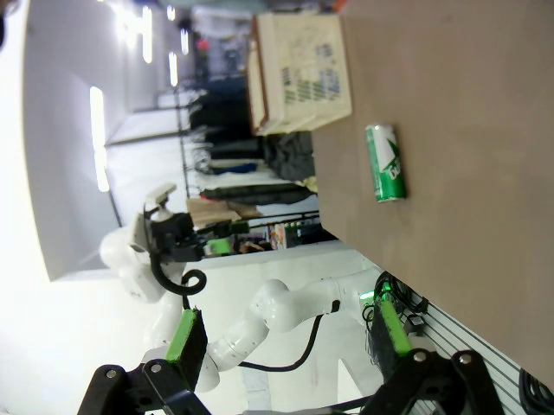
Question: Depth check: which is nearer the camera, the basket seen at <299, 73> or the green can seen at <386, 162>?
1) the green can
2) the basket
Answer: 1

